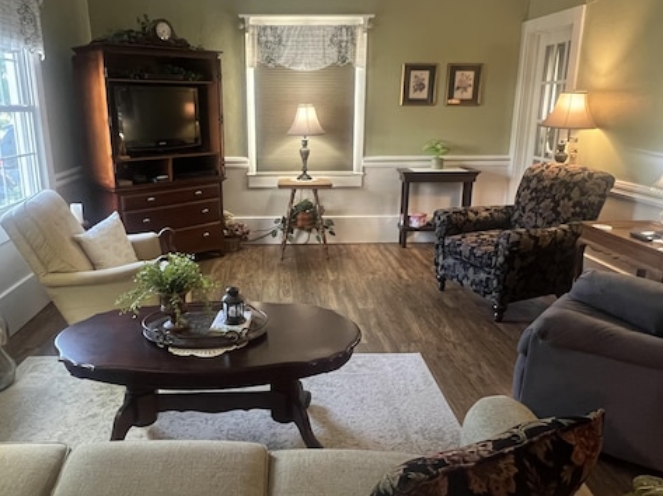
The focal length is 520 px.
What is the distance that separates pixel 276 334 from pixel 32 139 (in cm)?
272

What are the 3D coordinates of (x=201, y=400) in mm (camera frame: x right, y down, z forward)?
(-513, 597, 2023)

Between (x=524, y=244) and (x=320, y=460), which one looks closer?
(x=320, y=460)

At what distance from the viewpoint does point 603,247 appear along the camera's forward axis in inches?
124

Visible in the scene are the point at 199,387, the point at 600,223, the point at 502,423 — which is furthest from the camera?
the point at 600,223

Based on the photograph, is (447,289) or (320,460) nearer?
(320,460)

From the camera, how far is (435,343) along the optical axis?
10.6 feet

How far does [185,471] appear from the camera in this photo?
1.33 metres

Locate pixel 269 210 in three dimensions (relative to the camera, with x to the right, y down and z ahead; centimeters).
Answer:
(-64, -38, 538)

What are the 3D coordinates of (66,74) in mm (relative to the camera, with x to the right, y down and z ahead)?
(-2166, -1416, 4137)

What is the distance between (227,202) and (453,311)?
2.64 meters

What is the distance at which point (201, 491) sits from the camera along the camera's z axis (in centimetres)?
127

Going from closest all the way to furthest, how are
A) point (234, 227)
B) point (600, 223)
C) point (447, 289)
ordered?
point (600, 223) → point (447, 289) → point (234, 227)

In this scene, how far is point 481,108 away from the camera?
17.5 ft

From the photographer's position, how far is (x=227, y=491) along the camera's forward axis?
50.4 inches

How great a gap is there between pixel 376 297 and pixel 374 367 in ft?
3.70

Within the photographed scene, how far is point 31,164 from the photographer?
3.64 metres

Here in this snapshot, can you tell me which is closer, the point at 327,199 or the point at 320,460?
the point at 320,460

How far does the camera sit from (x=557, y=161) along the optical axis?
4.28 m

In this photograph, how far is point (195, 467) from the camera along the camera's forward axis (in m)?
1.35

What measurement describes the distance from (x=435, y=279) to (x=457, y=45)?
7.70ft

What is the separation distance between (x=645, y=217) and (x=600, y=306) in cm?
155

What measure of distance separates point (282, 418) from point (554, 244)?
2225mm
